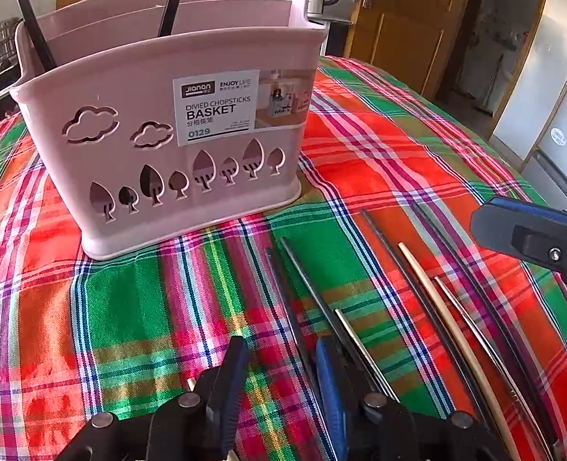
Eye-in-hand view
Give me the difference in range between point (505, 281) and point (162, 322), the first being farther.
0.038 m
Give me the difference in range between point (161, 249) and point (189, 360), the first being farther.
0.038 m
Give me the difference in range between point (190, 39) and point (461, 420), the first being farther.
0.034 m
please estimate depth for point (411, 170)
0.228 m
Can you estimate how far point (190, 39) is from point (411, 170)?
0.199 m
